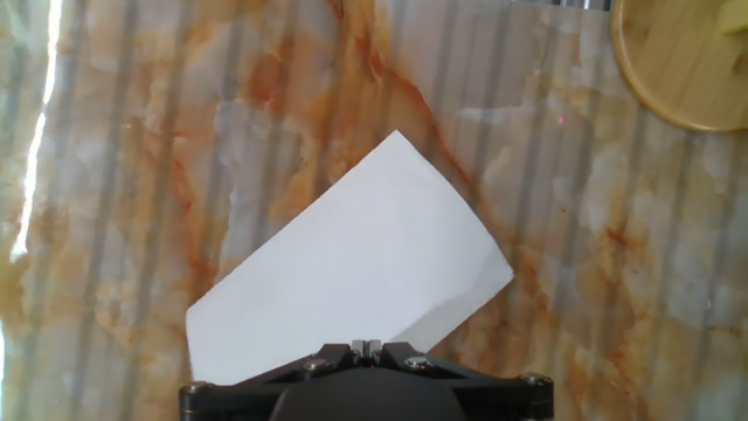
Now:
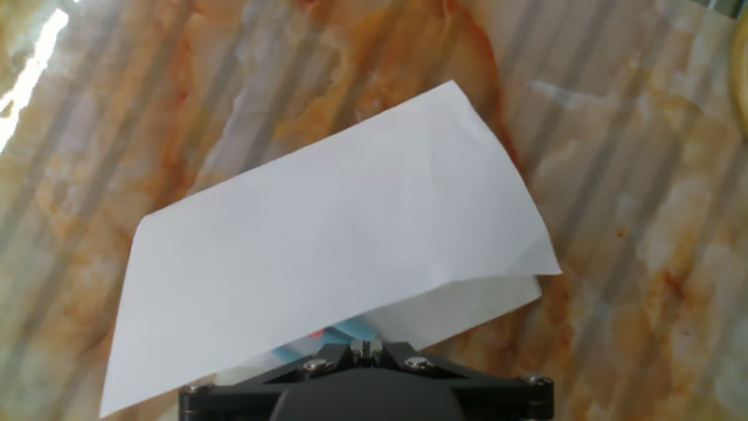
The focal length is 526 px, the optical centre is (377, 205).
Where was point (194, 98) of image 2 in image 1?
[197, 205]
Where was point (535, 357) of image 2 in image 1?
[523, 324]
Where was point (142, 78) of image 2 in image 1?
[150, 201]
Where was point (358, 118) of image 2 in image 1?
[331, 181]
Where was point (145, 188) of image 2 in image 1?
[181, 287]
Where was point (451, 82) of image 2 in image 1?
[395, 132]
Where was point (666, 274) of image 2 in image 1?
[608, 230]
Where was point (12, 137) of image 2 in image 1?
[62, 278]
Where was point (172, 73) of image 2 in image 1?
[173, 189]
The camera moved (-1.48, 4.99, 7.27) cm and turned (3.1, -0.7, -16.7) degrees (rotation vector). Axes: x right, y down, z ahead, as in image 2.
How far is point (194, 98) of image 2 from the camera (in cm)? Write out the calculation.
In image 1: (197, 205)
Lens distortion: small
With the camera's turn undone = (197, 205) rotated by (-3.1, 0.7, 16.7) degrees = (208, 182)
Disparity in y = 182 − 98 = 84 px
Pixels from centre = 182 − 205 = -23 px
Depth = (focal length × move down − pixels from centre × move ahead) / disparity = (526 × 4.99 − (-23) × 7.27) / 84 = (2624.74 − (-167.21)) / 84 = 2791.95 / 84 = 33.2 cm
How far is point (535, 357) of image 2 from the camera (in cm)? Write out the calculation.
In image 1: (523, 324)
Lens distortion: small
With the camera's turn undone = (523, 324) rotated by (-3.1, 0.7, 16.7) degrees = (487, 393)
Disparity in x = 487 − 535 = -48 px
Pixels from centre = 487 − 377 = 110 px
Depth = (focal length × move right − pixels from centre × move ahead) / disparity = (526 × (-1.48) − 110 × 7.27) / (-48) = (-778.48 − 799.7) / (-48) = -1578.18 / (-48) = 32.9 cm
